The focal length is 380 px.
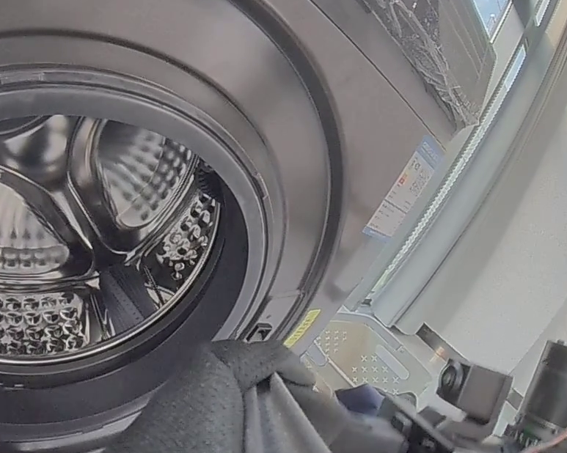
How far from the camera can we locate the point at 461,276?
221.0 cm

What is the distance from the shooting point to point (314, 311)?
0.402 meters

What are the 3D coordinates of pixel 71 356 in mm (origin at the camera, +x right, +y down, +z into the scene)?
(-215, 144, 356)

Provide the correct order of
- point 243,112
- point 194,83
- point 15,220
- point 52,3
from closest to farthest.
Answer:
point 52,3 → point 194,83 → point 243,112 → point 15,220

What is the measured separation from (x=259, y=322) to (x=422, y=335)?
222.2cm

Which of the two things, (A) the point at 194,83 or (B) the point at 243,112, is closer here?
(A) the point at 194,83

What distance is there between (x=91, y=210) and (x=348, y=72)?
427mm

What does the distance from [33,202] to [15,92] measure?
1.241 ft

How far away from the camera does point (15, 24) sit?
127 mm

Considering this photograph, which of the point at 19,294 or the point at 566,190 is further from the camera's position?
the point at 566,190

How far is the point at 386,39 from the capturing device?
24.7 cm

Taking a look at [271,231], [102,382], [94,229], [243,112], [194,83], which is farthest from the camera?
[94,229]

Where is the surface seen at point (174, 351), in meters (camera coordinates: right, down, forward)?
(-0.103, 0.125, 0.360)

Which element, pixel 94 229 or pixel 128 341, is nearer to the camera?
pixel 128 341

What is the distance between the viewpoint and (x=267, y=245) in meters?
0.302

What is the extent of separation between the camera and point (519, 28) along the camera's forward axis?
6.140 feet

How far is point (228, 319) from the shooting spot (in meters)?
0.333

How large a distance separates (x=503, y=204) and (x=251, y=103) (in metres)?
2.294

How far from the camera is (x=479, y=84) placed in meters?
0.348

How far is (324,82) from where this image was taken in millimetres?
240

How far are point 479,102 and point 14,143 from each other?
0.534m

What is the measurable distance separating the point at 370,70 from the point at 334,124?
48mm

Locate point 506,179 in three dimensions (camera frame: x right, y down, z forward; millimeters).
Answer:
(1322, -239, 2112)
